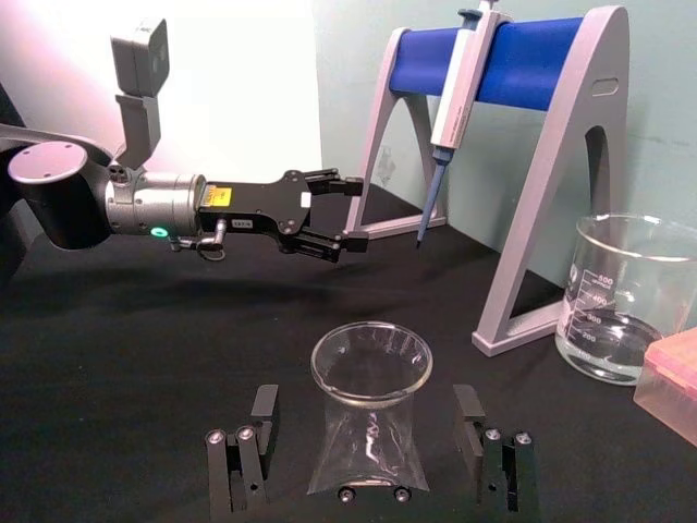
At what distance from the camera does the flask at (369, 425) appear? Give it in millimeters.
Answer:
That's 148 millimeters.
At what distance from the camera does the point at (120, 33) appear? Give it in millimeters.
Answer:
That's 261 millimeters.
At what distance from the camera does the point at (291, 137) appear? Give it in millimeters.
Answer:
That's 1082 millimeters.
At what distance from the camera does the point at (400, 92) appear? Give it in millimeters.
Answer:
That's 546 millimeters.
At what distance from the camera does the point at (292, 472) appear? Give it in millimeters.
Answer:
That's 280 millimeters.
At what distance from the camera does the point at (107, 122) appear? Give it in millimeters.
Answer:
That's 930 millimeters.
